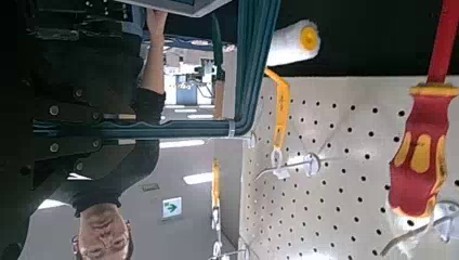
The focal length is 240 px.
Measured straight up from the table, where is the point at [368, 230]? It's 2.1 cm up.
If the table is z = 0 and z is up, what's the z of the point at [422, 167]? Its height is 10.9 cm.
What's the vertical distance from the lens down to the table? It's 29.8 cm up.
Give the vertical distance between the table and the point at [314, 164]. It's 2.4 cm up.
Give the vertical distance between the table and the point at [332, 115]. It's 1.8 cm up.
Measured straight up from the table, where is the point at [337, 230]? Its height is 2.3 cm.
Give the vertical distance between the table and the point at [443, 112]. It's 9.8 cm up.
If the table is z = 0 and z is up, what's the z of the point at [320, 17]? Its height is 0.0 cm.
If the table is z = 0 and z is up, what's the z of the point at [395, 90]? Its height is 1.5 cm.
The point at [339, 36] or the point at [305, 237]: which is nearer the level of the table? It's the point at [339, 36].
